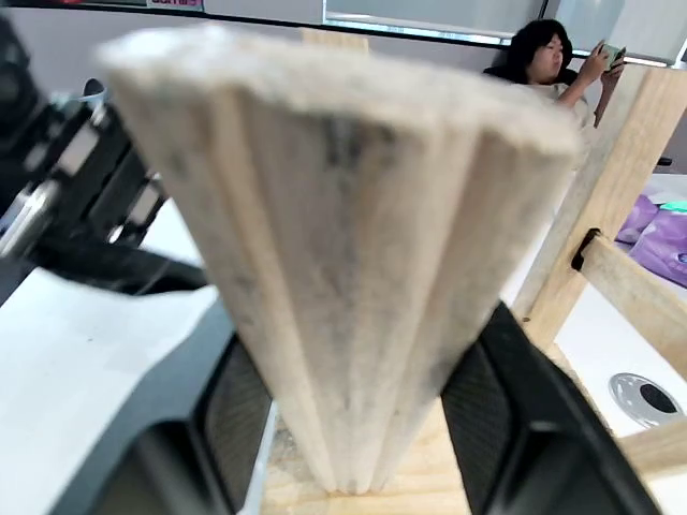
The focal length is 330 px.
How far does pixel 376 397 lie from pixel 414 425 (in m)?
0.025

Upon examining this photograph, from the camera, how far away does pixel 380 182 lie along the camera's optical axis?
41mm

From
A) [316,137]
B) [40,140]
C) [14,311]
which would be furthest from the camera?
[14,311]

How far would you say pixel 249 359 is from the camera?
0.066 metres

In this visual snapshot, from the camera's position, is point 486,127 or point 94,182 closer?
point 486,127

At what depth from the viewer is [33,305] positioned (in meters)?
0.306

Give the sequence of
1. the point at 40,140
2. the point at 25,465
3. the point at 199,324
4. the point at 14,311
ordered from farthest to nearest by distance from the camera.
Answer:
the point at 14,311, the point at 25,465, the point at 40,140, the point at 199,324

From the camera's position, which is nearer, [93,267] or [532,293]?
[93,267]

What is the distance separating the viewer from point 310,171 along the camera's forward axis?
0.134 feet

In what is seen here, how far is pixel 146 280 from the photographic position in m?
0.128

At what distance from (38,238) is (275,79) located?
14.2cm

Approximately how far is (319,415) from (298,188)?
5.9 cm

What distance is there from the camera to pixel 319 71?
0.040 meters

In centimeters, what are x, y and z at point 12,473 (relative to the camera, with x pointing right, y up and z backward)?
(-20.8, -12.4, -19.5)

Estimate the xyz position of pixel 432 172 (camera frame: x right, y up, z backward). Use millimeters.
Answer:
(11, 13, -41)

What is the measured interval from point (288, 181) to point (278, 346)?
33 millimetres

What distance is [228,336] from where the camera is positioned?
0.203ft

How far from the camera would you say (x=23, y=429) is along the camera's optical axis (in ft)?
0.713

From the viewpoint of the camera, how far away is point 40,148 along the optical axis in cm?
12.4

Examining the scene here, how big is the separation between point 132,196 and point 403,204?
0.155 m

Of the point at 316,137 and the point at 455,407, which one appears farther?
the point at 455,407

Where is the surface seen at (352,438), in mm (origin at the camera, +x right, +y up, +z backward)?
(1, -46, -90)

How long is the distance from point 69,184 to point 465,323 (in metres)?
0.158
